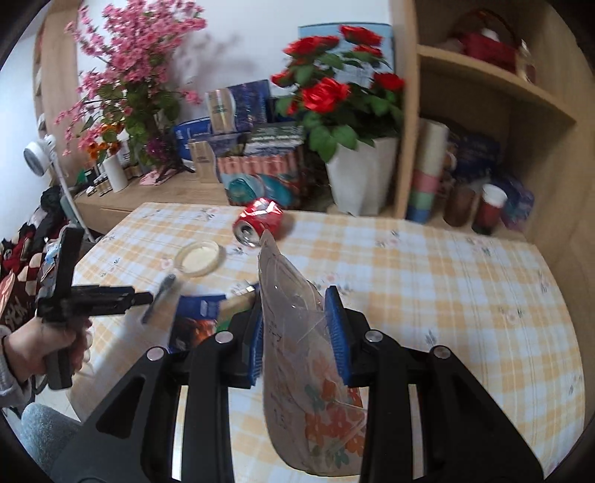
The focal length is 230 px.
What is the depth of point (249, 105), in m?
0.59
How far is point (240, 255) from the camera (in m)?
0.40
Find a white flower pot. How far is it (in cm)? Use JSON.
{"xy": [360, 175], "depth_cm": 43.8}
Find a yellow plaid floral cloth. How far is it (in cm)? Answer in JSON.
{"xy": [484, 297], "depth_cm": 27.1}
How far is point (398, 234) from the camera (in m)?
0.42
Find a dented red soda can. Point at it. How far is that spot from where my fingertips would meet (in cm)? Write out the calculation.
Where the fingertips would meet: pixel (299, 301), depth ≈ 12.9 cm
Dented red soda can: pixel (263, 213), depth ≈ 42.2 cm
Ahead = object depth - fingertip depth = 42.2 - 12.9 = 29.3 cm
Right of the fingertips ≈ -6.5 cm
Down from the fingertips ≈ -8.2 cm
Total distance = √(ahead² + right² + down²) = √(29.3² + (-6.5)² + (-8.2)²) = 31.1 cm
